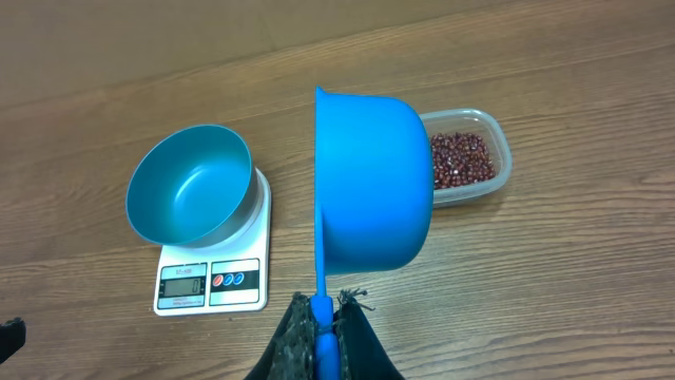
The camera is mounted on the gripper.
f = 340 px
camera to the counter @ (527, 295) longer than camera to the scale @ (212, 284)?
A: Yes B: No
B
Which of the two, the spot at pixel (662, 255) or the spot at pixel (32, 30), is further from the camera?
A: the spot at pixel (662, 255) B: the spot at pixel (32, 30)
B
Please report the distance between the lens and the spot at pixel (116, 247).
A: 14.4 in B: 20.3 in
B
Does the spot at pixel (186, 73) sit beyond the 54 in mark from the camera?
A: Yes B: No
B
What's the distance to the spot at pixel (210, 145) from the camera position?
A: 79.6 in B: 18.6 in C: 49.1 in D: 30.2 in
B
Now find how far the scale @ (212, 284) is from the counter @ (527, 295).
A: 23.6 in B: 14.9 in
B
Estimate the camera's range to the spot at pixel (316, 354).
A: 2.6 in B: 4.1 in C: 1.7 in
A
What's the z-distance of the spot at pixel (317, 330) from the camera?
A: 1.6 in B: 2.8 in C: 0.9 in
B
